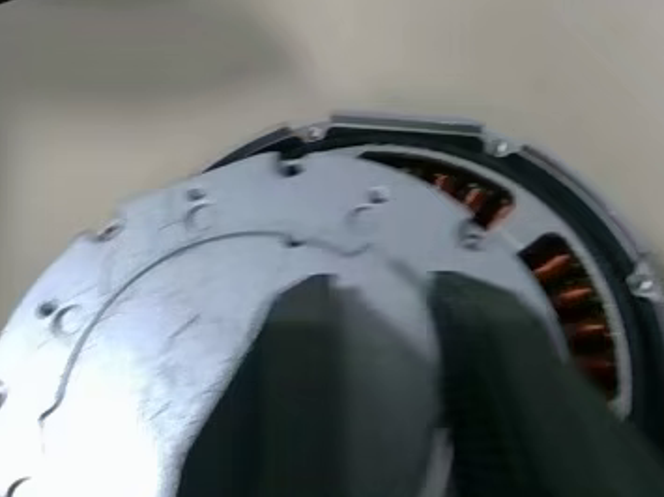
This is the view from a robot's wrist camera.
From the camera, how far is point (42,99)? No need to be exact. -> 177 mm
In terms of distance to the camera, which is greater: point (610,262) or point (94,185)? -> Point (94,185)
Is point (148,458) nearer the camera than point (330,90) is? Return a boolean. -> True
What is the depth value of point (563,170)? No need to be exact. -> 135 mm
